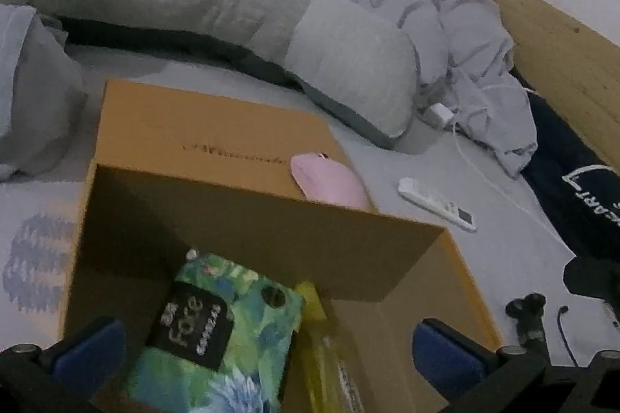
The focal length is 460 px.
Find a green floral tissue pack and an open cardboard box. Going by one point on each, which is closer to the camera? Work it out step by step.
Green floral tissue pack: at (218, 341), depth ≈ 28.1 cm
Open cardboard box: at (388, 262), depth ≈ 38.8 cm
Comparison: 28.1 < 38.8
Closer: green floral tissue pack
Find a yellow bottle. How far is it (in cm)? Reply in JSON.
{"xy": [331, 384], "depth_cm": 31.5}
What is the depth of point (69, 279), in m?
0.20
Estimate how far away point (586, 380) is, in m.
0.07
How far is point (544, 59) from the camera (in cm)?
116.9
